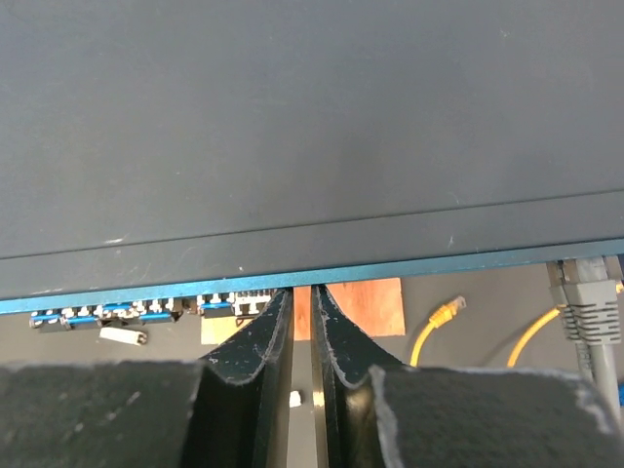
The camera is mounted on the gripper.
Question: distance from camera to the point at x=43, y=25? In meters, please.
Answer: 0.160 m.

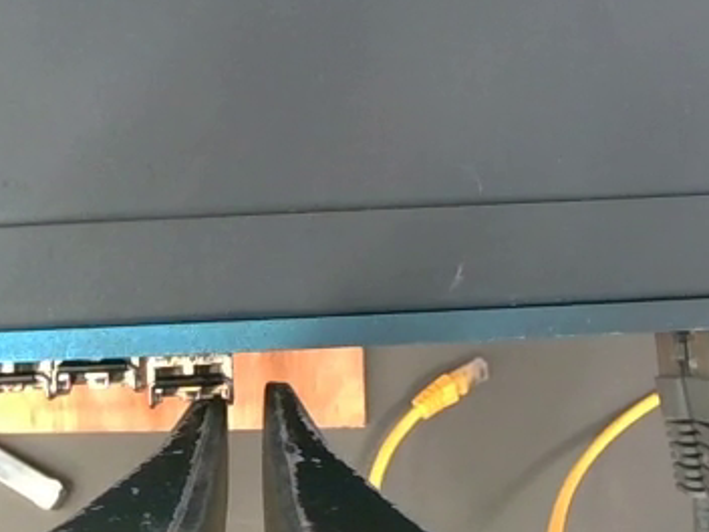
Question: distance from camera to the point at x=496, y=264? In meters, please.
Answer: 0.122 m.

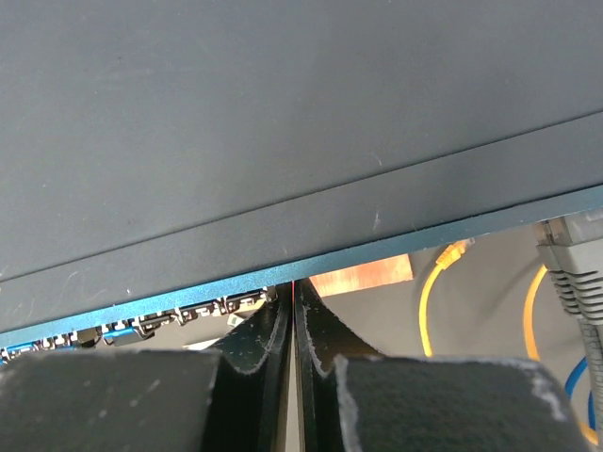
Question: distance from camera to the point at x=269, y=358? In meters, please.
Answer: 0.067 m.

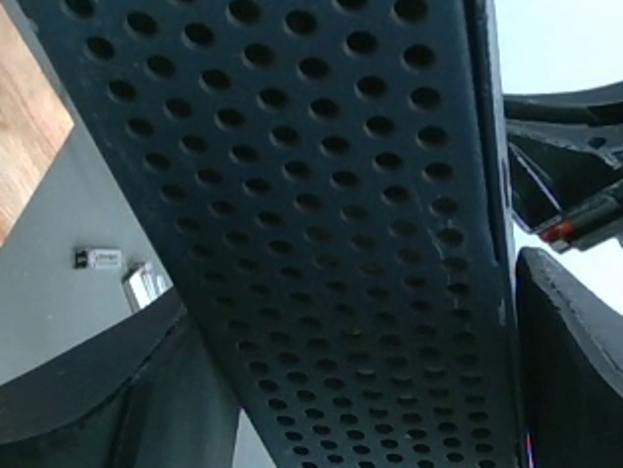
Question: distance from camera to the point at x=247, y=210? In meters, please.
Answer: 0.090 m.

